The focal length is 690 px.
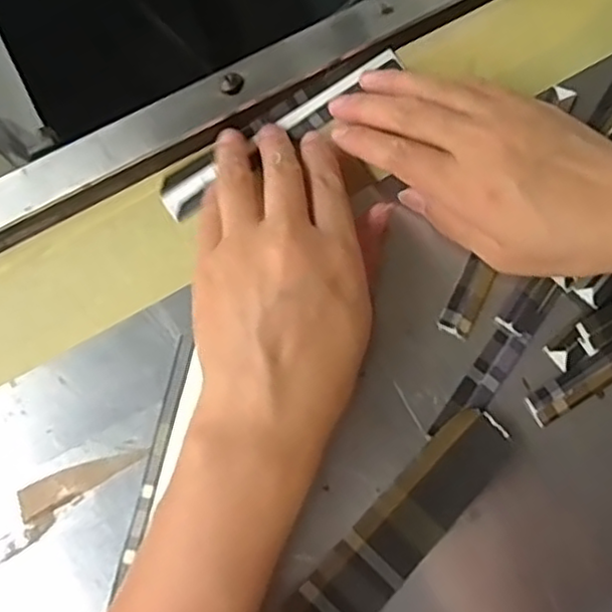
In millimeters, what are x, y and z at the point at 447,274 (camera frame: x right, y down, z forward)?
(70, -16, 335)

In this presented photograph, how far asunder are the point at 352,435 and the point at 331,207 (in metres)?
0.11

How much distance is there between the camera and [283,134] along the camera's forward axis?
0.35 meters

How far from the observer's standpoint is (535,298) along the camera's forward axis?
0.32 meters

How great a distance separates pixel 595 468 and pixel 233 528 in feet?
0.54

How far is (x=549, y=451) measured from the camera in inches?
12.45

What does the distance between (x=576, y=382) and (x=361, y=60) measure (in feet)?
0.65

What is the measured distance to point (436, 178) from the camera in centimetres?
30.7

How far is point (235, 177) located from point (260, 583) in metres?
0.17

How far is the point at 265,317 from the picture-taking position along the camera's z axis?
28.3 cm

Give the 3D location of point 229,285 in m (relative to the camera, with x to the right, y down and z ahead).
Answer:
(-0.030, -0.009, 0.293)

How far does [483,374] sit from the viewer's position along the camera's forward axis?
0.33 meters

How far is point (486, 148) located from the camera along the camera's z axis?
0.30 metres

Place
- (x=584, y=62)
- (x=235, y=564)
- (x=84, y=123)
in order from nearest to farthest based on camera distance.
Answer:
(x=235, y=564)
(x=584, y=62)
(x=84, y=123)

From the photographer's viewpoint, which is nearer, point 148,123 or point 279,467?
point 279,467

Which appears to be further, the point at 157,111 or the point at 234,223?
the point at 157,111

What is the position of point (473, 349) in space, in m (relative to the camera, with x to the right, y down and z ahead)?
(0.081, 0.020, 0.328)

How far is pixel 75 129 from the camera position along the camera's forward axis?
1.42 metres

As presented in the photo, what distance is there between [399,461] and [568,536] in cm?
8.1

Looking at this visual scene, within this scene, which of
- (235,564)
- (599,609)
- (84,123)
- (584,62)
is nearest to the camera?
(235,564)

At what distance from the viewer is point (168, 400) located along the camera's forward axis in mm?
341

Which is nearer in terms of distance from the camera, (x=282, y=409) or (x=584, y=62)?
(x=282, y=409)

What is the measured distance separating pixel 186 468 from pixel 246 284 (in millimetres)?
73
